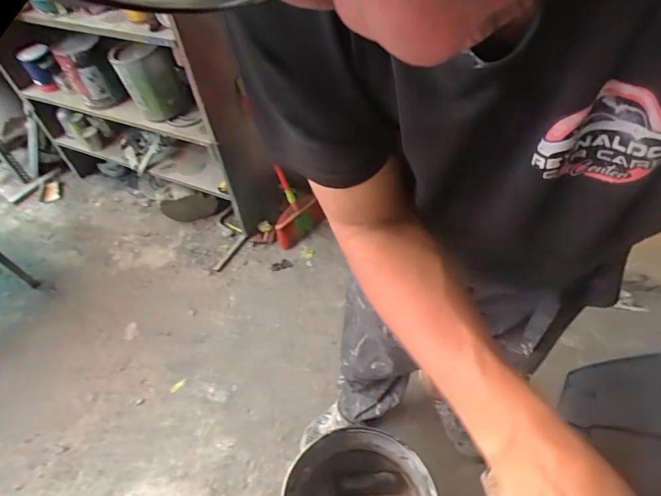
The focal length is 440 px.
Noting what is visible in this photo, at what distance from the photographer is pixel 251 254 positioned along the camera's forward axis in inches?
63.74

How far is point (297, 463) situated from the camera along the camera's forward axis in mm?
943

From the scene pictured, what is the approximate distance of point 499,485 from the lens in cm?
28.7

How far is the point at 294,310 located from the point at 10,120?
108.6 cm

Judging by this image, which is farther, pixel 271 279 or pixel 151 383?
pixel 271 279

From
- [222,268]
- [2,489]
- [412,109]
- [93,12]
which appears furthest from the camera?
[222,268]

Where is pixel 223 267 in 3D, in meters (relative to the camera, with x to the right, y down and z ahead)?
(-0.393, 0.071, 1.609)

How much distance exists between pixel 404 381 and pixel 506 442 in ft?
2.860

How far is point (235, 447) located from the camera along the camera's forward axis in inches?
50.52

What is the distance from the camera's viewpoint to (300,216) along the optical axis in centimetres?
163.5

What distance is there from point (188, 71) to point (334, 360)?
3.057ft

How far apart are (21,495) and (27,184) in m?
0.978

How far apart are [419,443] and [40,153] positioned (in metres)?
1.568

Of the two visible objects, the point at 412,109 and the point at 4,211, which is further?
the point at 4,211

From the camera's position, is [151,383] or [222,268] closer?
[151,383]

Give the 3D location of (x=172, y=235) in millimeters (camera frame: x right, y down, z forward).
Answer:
(-602, -46, 1668)

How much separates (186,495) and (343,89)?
128.1 centimetres

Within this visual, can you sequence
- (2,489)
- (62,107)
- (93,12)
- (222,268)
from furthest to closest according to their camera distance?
(222,268), (62,107), (2,489), (93,12)

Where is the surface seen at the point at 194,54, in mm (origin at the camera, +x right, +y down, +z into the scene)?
(-322, -456, 1032)

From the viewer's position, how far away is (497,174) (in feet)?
0.993

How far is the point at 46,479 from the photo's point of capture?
1.216 metres

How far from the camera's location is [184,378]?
1.416 metres

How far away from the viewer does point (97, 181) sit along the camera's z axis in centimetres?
173.1
